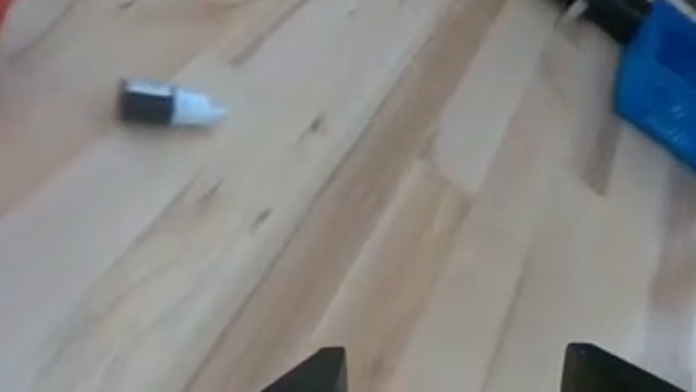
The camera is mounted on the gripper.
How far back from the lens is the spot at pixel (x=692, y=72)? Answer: 57.9 centimetres.
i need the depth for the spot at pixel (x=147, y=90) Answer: 32.2 centimetres.
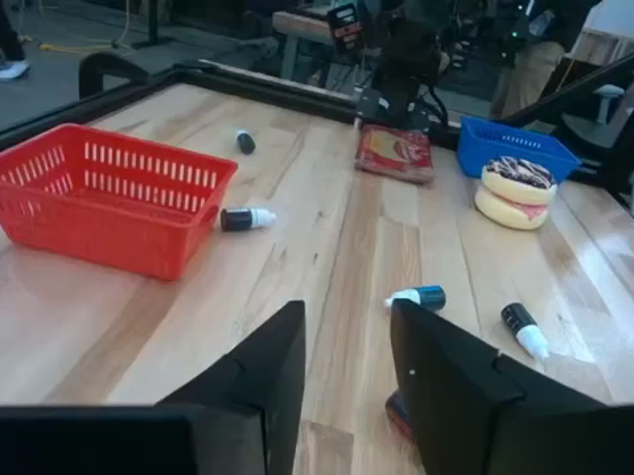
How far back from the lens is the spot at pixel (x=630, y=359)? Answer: 33.8 centimetres.
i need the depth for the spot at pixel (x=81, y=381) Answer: 22.7 centimetres.
